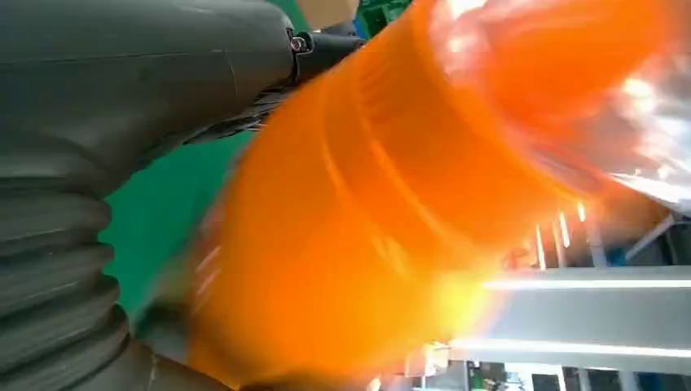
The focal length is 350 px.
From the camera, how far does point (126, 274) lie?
0.35 m

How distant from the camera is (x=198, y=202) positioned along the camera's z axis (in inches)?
17.95

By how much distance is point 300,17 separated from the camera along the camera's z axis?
2.496ft

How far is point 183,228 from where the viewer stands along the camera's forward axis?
43.0 cm

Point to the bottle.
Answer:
[392,204]
